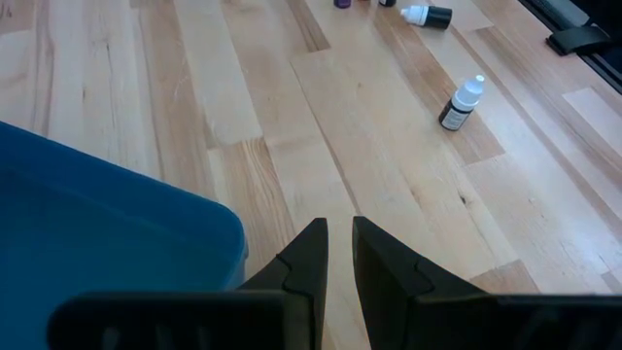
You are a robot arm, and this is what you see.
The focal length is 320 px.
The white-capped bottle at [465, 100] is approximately 0.018 metres in width.
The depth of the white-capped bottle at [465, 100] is 0.230 metres.
